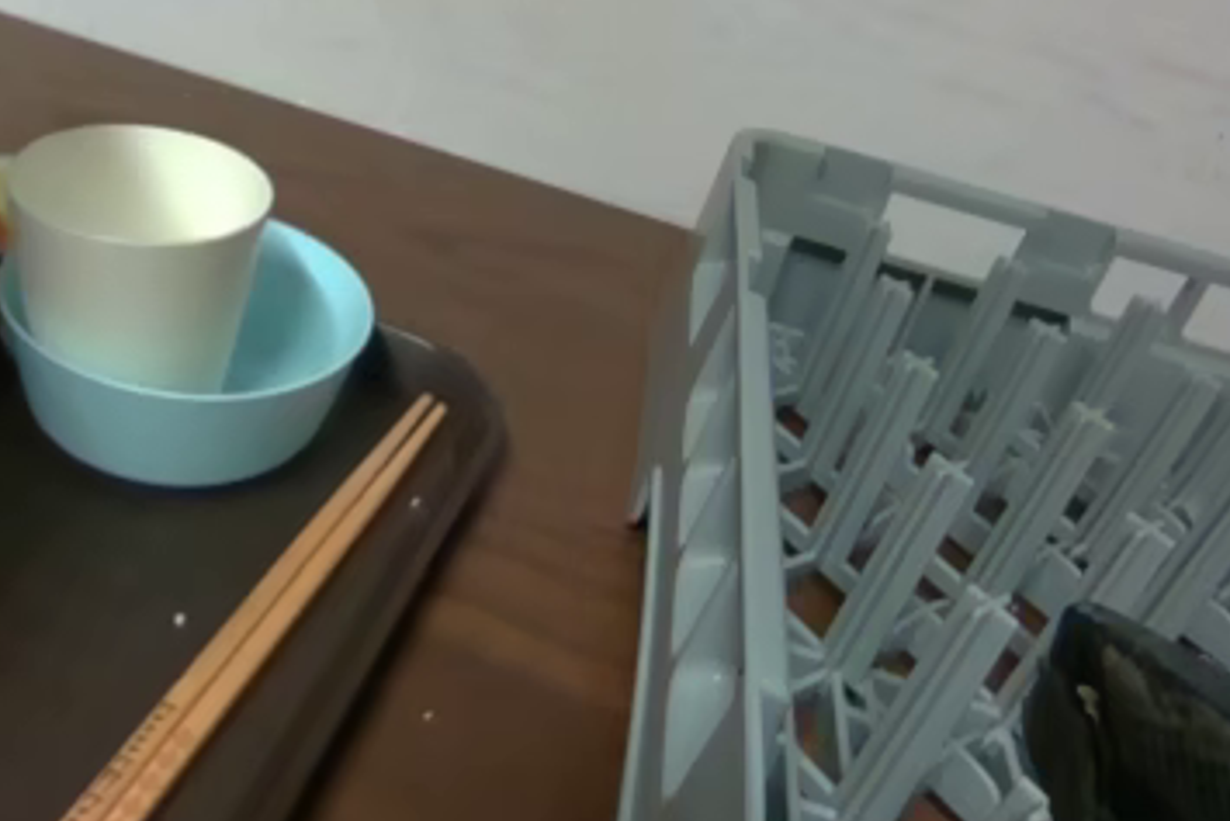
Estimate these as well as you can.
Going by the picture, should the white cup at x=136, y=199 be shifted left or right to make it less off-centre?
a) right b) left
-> a
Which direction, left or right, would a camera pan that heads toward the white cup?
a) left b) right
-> a
